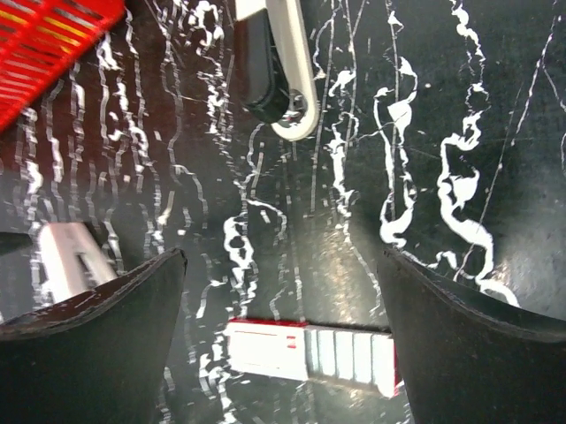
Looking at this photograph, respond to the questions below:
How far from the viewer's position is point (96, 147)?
37.1 cm

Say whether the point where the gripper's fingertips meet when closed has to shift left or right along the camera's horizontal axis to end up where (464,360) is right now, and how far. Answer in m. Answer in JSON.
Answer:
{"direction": "right", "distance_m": 0.043}

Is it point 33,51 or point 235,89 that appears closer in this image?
point 235,89

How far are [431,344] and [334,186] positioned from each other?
0.532 feet

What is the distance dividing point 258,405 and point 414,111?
0.256m

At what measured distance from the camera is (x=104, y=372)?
82mm

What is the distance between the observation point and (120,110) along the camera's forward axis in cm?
35.2

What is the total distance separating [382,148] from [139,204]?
240 mm

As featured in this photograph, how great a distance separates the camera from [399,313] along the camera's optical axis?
12.2 centimetres

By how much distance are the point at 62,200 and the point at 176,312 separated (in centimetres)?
34.9

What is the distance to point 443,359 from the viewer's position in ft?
0.291

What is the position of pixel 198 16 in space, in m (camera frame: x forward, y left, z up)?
(0.301, 0.077, 0.175)

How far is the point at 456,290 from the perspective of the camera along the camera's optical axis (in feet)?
0.317

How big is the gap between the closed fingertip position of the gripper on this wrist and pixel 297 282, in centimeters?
12.0

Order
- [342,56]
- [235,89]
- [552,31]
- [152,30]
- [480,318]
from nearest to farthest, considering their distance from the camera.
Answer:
[480,318], [552,31], [342,56], [235,89], [152,30]

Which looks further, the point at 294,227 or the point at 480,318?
the point at 294,227

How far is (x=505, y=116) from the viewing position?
7.82 inches

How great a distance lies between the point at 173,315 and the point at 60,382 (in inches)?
2.67

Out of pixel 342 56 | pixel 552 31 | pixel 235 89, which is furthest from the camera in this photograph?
pixel 235 89

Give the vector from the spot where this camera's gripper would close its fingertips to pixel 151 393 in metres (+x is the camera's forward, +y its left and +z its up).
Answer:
(-0.039, 0.042, -0.038)

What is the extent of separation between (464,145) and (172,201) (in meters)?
0.245

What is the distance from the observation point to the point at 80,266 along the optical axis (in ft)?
1.121

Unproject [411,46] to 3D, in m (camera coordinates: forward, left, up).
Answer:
(0.221, -0.081, 0.109)

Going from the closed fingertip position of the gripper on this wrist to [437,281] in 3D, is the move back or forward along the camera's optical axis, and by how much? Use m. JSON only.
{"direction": "back", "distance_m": 0.045}

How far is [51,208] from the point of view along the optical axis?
41.5 cm

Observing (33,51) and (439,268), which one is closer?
(439,268)

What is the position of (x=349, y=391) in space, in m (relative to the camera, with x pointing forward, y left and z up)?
(0.248, -0.046, -0.127)
